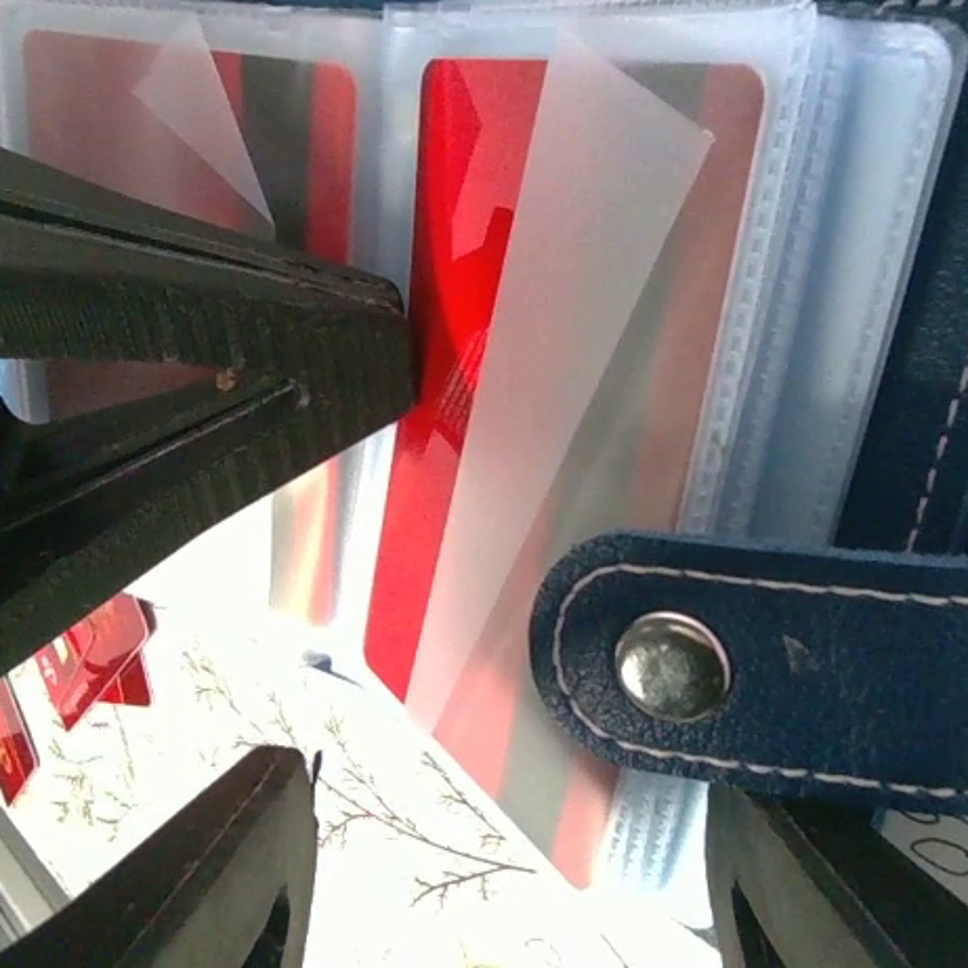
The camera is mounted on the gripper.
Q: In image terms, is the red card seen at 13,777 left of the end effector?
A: Yes
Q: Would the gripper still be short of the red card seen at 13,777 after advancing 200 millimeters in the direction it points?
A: No
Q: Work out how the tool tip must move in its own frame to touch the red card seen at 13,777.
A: Left 179 millimeters, then down 160 millimeters, then forward 162 millimeters
